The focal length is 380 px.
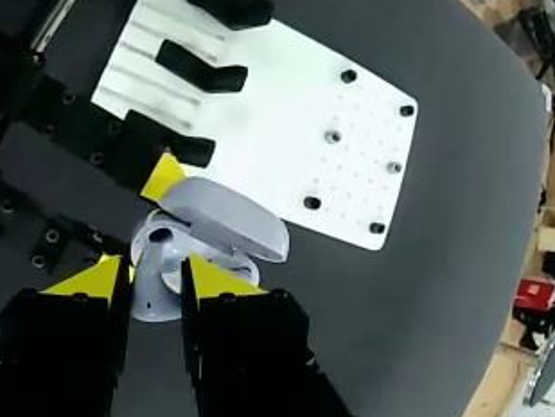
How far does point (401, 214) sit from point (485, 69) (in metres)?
0.256

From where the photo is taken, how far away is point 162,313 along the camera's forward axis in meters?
0.128

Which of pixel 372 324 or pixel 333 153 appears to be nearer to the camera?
pixel 333 153

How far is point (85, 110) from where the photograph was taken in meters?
0.114

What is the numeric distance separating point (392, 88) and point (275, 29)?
0.452 feet

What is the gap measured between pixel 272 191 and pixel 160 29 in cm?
16.0

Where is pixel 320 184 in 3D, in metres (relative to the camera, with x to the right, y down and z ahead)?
(0.038, -0.020, 0.336)

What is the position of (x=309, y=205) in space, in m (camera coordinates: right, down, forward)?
(0.027, -0.002, 0.322)

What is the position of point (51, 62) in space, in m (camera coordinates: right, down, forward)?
(-0.171, -0.109, 0.237)

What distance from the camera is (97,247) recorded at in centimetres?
13.0

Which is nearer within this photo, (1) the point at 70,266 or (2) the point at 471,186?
(1) the point at 70,266

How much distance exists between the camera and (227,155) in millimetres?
297

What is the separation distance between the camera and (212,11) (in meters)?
0.263

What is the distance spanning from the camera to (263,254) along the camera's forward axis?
0.443 feet

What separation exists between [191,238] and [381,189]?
271mm

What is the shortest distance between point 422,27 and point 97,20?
1.170ft

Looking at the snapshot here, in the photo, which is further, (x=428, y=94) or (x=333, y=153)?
(x=428, y=94)

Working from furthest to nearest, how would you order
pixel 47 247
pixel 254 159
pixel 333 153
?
pixel 333 153 > pixel 254 159 > pixel 47 247

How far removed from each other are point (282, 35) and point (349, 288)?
0.245m

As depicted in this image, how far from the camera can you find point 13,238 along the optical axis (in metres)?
0.114

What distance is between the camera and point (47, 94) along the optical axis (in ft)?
0.354

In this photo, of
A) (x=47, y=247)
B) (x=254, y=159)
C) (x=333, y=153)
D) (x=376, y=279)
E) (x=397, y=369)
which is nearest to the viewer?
(x=47, y=247)

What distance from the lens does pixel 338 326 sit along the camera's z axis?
369mm
